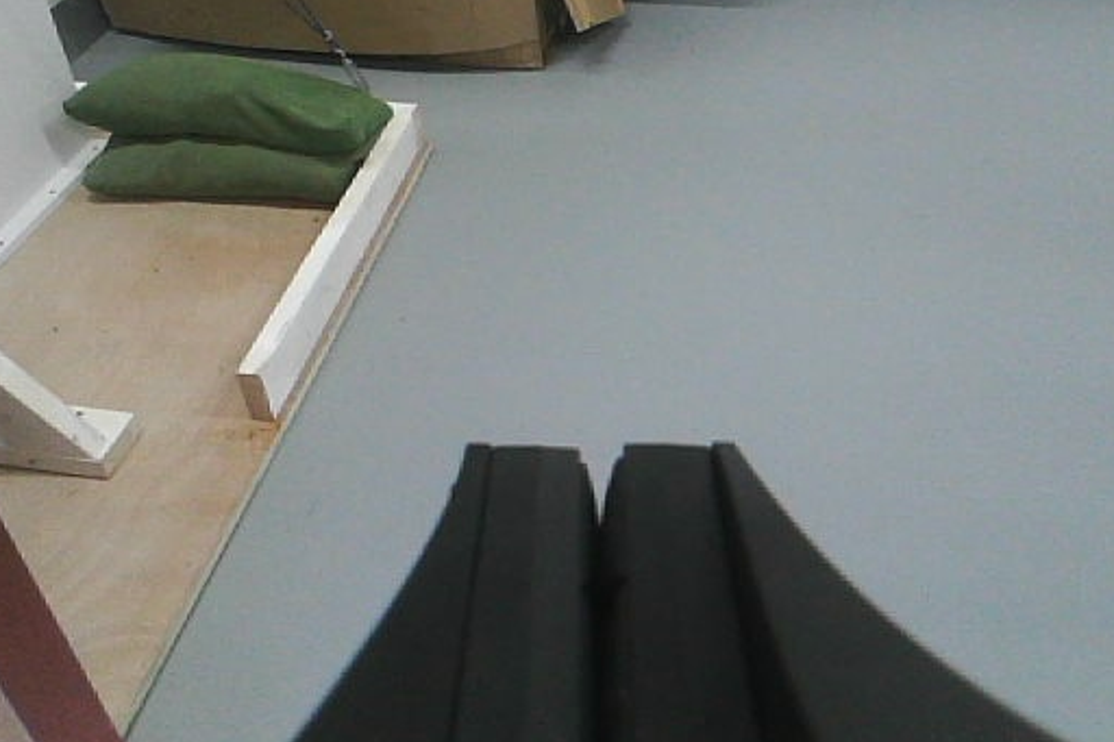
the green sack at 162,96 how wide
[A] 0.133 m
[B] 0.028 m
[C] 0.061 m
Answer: A
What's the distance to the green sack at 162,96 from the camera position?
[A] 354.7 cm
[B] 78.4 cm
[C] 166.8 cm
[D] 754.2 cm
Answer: C
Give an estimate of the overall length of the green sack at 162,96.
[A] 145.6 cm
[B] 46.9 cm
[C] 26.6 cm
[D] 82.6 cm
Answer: B
